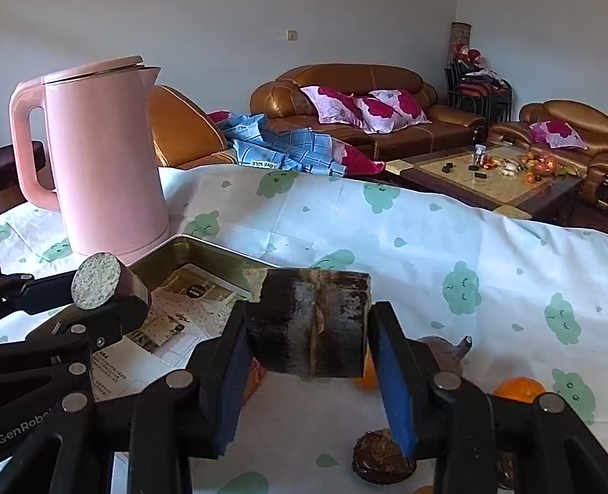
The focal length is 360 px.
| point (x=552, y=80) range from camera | 2.96 m |
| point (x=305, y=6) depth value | 2.51 m |
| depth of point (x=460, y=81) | 3.44 m |
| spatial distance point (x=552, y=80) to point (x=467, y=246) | 4.08 m |
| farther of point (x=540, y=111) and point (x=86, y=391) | point (x=540, y=111) |
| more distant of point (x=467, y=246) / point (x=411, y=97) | point (x=411, y=97) |
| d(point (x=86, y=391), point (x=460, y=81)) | 4.24 m |
